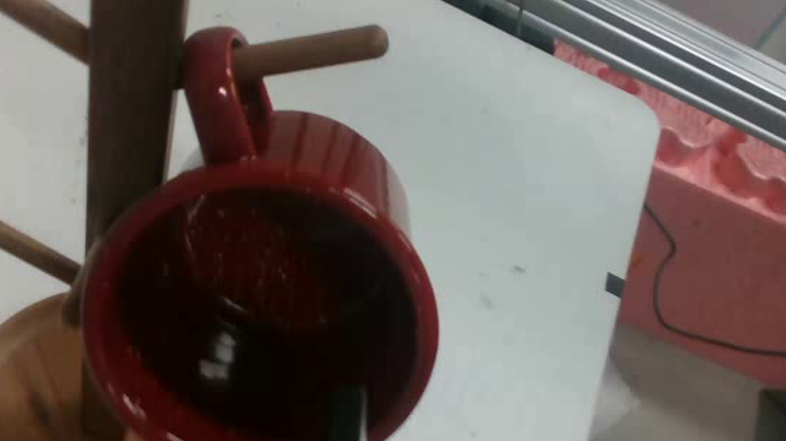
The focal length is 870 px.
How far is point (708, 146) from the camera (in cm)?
114.0
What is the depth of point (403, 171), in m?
0.637
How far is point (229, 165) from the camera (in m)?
0.234
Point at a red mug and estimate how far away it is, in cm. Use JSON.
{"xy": [262, 285], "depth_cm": 33.4}
